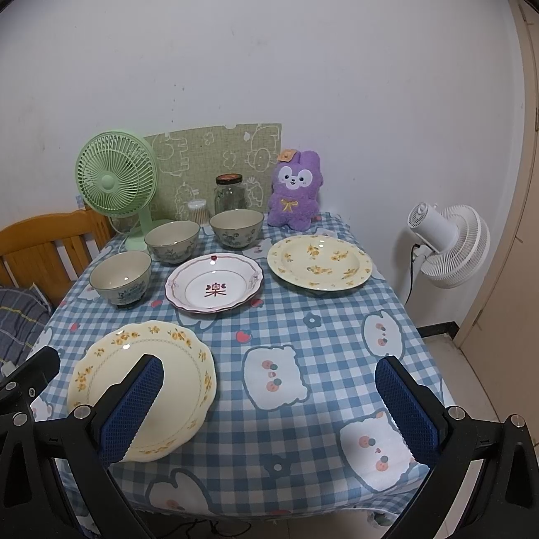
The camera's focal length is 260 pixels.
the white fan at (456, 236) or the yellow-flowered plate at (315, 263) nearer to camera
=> Looks like the yellow-flowered plate.
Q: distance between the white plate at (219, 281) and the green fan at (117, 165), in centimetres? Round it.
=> It's about 34 cm.
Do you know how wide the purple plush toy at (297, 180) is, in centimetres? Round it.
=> About 12 cm across.
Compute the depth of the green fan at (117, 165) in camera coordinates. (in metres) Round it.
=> Looks like 0.42 m.
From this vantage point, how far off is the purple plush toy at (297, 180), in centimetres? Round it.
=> Around 62 cm.
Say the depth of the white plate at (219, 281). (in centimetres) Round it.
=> Approximately 48 cm.
